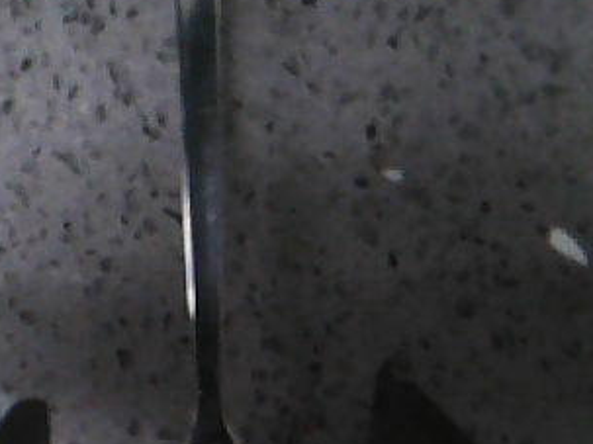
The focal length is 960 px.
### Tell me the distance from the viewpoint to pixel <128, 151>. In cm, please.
~15.4 cm

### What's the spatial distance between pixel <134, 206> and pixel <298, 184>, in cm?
~2.7 cm

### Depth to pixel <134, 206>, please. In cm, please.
~15.5 cm

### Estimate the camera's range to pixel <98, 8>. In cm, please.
~15.1 cm

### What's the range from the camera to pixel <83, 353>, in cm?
~15.6 cm

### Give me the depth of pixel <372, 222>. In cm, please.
~16.0 cm

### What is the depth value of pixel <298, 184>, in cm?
~15.8 cm

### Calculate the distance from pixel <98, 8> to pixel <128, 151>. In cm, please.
~2.3 cm

